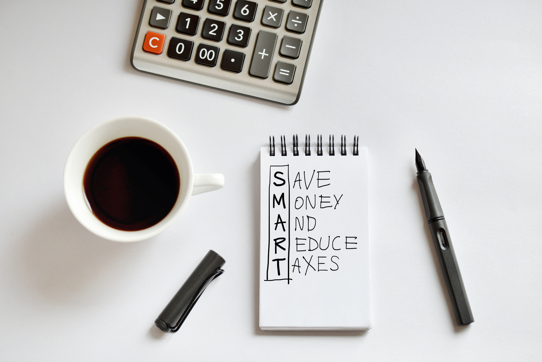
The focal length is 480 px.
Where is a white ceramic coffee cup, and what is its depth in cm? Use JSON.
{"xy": [129, 131], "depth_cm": 31.8}
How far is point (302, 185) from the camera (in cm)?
35.2
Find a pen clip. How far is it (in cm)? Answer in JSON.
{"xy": [195, 300], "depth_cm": 34.2}
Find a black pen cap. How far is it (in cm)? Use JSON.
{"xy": [190, 292], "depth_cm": 34.1}
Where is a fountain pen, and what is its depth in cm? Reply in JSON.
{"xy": [443, 244], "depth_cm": 35.0}
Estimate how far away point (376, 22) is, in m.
0.369
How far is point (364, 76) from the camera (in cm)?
36.6
